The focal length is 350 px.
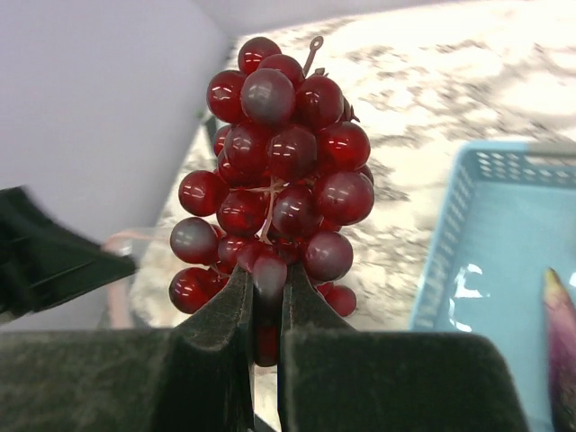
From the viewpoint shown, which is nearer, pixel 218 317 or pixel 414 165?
pixel 218 317

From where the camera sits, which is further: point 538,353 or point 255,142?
point 538,353

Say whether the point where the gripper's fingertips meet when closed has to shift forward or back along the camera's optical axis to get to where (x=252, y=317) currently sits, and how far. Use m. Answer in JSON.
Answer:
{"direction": "back", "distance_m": 0.054}

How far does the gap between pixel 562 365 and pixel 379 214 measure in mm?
270

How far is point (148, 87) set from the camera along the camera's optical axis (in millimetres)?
793

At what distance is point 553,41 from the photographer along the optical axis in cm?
45.5

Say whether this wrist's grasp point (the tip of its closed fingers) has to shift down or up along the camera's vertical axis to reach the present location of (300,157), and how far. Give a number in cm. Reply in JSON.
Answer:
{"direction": "up", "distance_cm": 4.1}

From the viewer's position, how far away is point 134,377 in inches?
1.35

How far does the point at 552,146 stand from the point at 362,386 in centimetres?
41.0

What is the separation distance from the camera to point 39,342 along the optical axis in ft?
0.107

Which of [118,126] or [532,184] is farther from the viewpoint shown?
[118,126]

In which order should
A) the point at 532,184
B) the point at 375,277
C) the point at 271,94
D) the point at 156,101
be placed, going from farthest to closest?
the point at 156,101, the point at 375,277, the point at 532,184, the point at 271,94

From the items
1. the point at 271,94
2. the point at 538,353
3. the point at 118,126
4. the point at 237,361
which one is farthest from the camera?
the point at 118,126

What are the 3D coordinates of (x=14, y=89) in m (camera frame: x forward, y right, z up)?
(0.617, -0.489, 0.228)

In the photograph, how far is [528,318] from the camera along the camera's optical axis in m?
0.378

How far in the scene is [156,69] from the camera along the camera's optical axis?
79.4cm

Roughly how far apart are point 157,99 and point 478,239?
2.383 feet

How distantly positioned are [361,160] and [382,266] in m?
0.388

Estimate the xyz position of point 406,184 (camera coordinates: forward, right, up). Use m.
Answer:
(0.510, 0.167, 0.050)

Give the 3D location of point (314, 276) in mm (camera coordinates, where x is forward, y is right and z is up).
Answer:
(130, 9, -21)

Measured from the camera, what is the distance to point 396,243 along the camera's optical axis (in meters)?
0.491

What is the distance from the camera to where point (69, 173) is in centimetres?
71.0

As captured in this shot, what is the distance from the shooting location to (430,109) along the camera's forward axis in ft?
1.720

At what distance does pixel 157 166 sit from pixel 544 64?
2.516 feet

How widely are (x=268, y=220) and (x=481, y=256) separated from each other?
0.372m

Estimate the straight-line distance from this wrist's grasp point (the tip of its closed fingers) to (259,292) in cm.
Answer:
3.9

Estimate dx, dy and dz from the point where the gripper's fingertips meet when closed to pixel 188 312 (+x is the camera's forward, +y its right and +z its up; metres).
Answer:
(-0.001, -0.037, -0.020)
